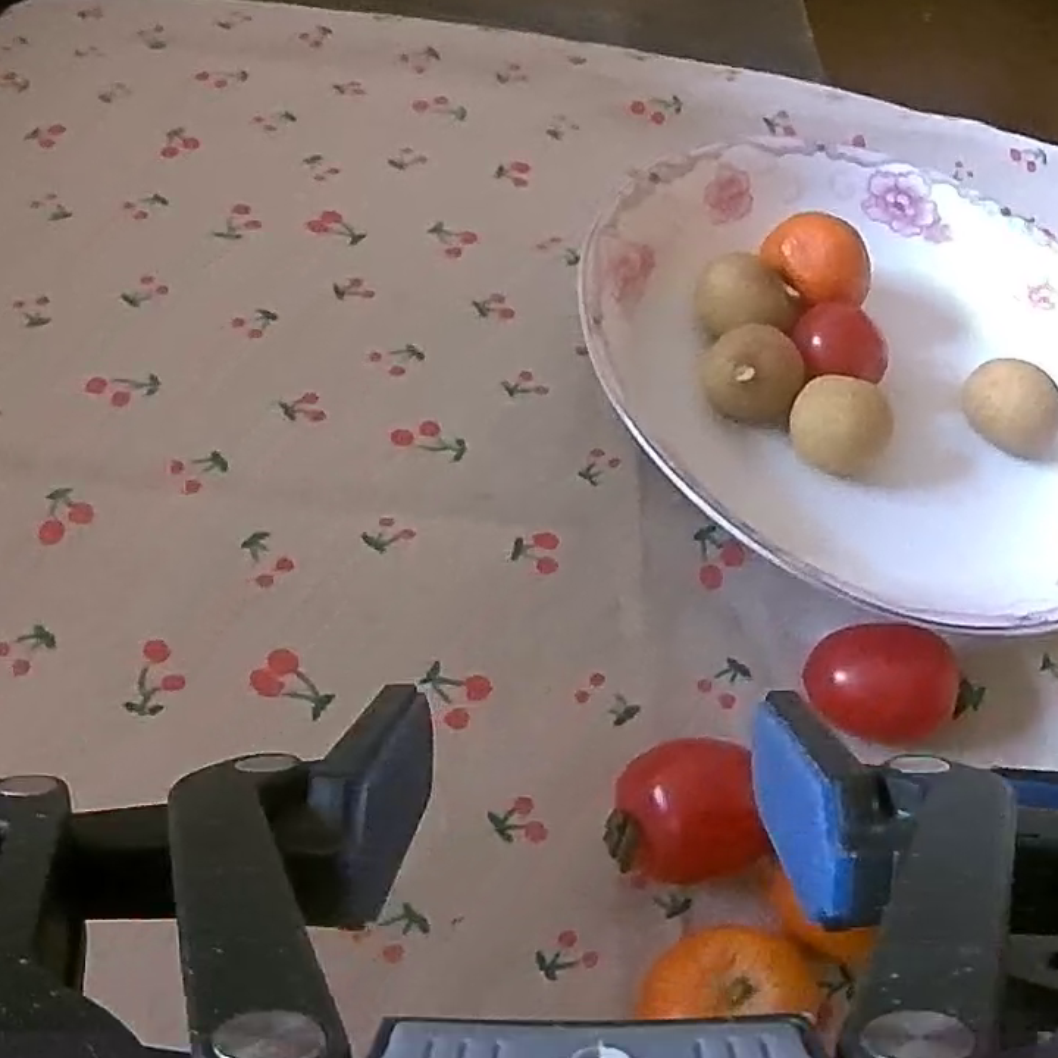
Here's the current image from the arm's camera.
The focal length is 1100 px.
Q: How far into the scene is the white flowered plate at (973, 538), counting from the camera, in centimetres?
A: roughly 29.2 centimetres
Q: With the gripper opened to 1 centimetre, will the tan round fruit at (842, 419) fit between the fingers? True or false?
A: false
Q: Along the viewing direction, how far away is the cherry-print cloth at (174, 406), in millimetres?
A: roughly 268 millimetres
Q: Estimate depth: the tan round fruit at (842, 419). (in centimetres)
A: roughly 28.0 centimetres
